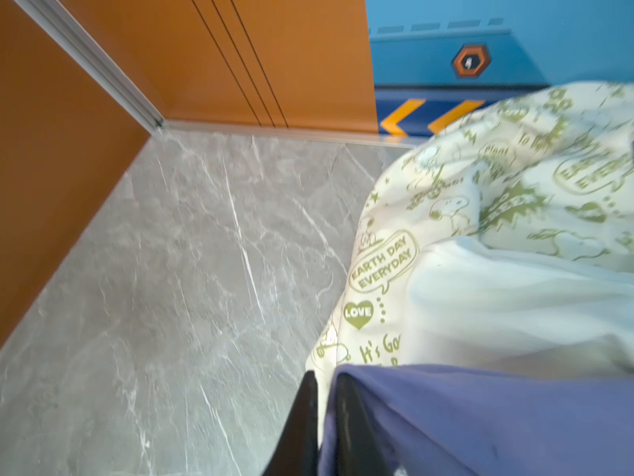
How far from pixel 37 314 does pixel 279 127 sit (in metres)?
0.584

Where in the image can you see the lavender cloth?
[532, 421]

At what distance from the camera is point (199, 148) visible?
0.605 meters

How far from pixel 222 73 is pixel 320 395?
547mm

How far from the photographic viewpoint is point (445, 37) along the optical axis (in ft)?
1.070

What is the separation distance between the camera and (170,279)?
18.60 inches

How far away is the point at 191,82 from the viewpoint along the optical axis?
573 mm

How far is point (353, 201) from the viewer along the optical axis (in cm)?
43.0

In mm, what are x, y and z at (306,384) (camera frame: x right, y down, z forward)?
(-3, 43, 85)

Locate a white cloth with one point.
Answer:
(532, 313)

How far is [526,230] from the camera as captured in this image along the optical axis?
0.224 metres

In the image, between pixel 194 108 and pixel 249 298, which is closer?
pixel 249 298

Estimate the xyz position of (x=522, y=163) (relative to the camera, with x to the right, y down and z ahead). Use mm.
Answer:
(230, -78, 287)

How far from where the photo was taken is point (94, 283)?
0.523 metres

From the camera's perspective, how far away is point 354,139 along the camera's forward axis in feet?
1.597

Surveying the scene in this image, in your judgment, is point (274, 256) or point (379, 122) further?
point (379, 122)

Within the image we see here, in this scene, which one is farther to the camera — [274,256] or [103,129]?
[103,129]

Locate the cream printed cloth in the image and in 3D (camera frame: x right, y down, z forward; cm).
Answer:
(490,197), at (17.5, -3.8, 26.1)

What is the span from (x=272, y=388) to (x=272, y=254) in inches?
7.00

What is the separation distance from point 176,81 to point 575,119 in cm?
70.0
